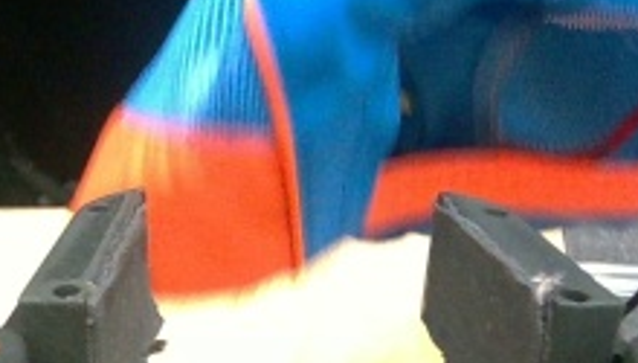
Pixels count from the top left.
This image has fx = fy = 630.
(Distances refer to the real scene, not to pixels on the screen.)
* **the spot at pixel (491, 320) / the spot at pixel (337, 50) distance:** 0.070 metres
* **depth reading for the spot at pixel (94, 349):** 0.072 metres
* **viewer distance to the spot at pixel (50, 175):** 1.539 metres
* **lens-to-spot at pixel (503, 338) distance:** 0.086 metres
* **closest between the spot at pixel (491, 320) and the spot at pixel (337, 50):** the spot at pixel (491, 320)
